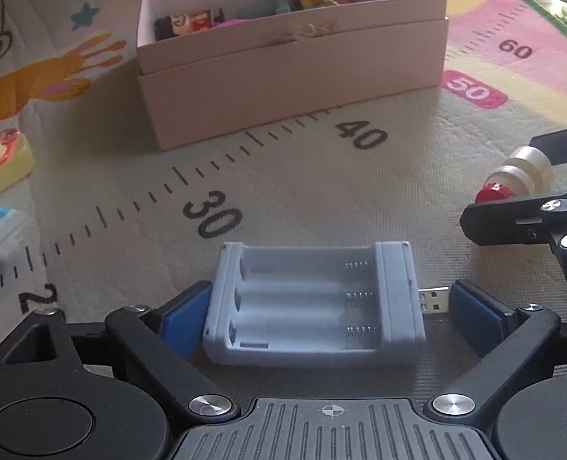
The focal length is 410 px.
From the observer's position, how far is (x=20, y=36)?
46.0 centimetres

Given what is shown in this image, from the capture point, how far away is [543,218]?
0.118m

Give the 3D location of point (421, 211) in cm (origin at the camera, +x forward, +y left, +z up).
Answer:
(18.9, -6.6, 0.8)

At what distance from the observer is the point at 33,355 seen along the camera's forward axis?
0.263 ft

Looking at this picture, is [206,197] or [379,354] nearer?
[379,354]

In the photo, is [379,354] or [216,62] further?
[216,62]

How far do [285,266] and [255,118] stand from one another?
12.5cm

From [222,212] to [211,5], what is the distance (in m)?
0.252

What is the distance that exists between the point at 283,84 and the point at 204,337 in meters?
0.161

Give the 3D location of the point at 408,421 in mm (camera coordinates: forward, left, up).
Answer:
(60, -19, -32)

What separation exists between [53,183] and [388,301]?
0.215 metres

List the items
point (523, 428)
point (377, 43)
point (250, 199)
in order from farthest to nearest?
1. point (377, 43)
2. point (250, 199)
3. point (523, 428)

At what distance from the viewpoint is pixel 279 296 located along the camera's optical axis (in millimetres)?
144

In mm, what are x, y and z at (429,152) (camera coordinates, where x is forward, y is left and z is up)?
(218, -82, 43)

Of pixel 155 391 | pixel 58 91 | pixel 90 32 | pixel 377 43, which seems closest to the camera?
pixel 155 391

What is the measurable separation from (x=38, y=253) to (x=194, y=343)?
12.5 centimetres

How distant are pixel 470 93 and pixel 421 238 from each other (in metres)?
0.144

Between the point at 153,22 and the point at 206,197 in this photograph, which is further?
the point at 153,22

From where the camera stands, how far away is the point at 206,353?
12.8cm

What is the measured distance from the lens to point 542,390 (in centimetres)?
5.8

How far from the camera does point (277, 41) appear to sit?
0.212 m

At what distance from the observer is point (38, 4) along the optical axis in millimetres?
453

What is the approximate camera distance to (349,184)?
0.207m
